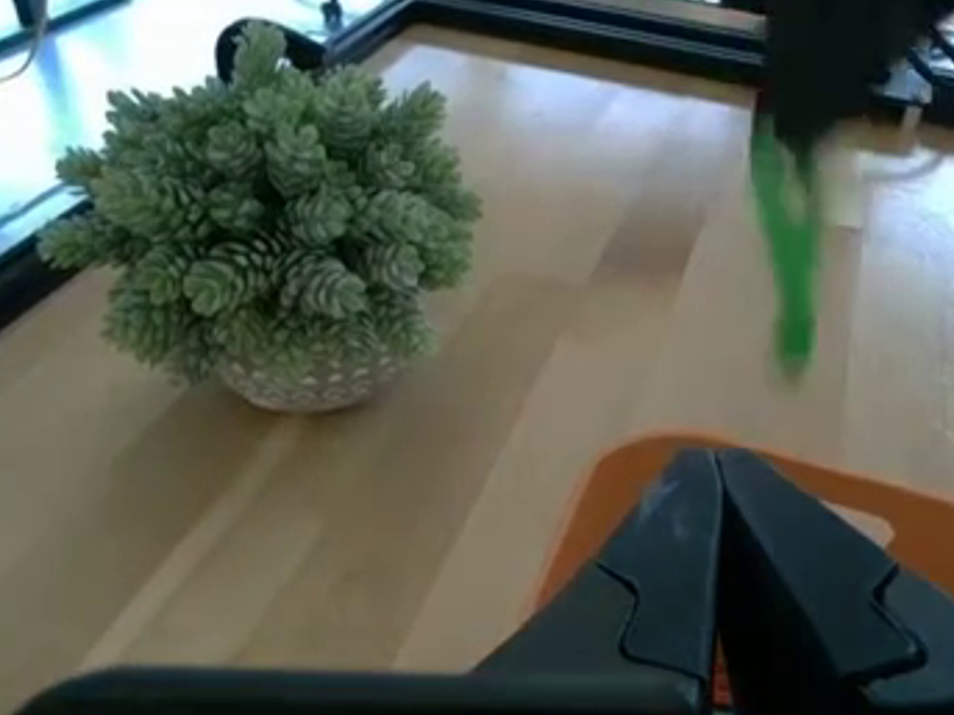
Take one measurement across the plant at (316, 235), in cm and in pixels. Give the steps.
True size ≈ 13.8 cm
Opposite edges: (86, 147), (444, 285)
Apparent size = √((444 − 86)² + (285 − 147)²) = 384 px
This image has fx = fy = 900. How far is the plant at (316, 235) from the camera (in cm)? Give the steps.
Distance = focal length × true size / apparent size = 900 × 13.8 / 384 = 32.3 cm
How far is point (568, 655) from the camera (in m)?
0.061
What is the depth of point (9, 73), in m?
2.639
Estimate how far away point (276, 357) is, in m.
0.323
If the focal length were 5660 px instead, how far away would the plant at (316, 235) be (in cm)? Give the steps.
Distance = focal length × true size / apparent size = 5660 × 13.8 / 384 = 203.4 cm
